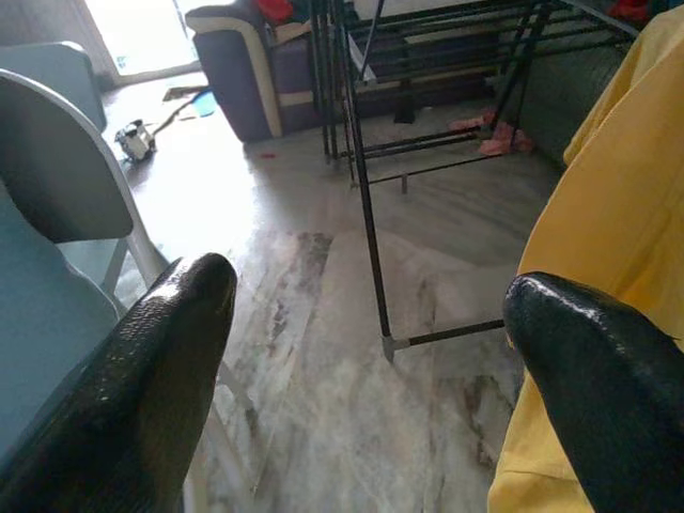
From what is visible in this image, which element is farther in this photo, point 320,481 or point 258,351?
point 258,351

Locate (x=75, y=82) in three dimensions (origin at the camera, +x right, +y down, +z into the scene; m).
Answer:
(-0.525, -0.334, 0.837)

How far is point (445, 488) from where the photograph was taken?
0.750 metres

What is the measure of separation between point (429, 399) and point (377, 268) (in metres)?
0.278

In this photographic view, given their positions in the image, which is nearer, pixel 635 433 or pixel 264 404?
pixel 635 433

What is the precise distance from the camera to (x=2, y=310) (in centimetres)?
38.3

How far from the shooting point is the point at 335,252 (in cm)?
118.7

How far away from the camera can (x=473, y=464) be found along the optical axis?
2.539 feet

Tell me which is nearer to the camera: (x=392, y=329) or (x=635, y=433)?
(x=635, y=433)

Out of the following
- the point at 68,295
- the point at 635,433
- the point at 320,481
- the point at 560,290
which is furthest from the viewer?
the point at 320,481

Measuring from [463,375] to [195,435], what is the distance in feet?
2.905

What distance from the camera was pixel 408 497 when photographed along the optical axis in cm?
74.9

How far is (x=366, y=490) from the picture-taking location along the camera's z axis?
0.765 meters

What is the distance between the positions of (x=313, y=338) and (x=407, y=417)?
0.909 ft

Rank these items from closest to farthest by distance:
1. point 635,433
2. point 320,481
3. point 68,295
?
point 635,433 < point 68,295 < point 320,481

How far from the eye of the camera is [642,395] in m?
0.062

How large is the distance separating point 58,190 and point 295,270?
0.759m

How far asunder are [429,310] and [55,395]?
99.3 centimetres

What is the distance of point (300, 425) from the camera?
0.860 m

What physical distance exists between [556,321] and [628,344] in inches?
0.59

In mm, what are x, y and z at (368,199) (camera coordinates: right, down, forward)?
(38, -104, 808)

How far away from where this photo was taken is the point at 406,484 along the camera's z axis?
76.3 centimetres

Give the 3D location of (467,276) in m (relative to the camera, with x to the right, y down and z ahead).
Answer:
(0.296, 0.050, 1.080)
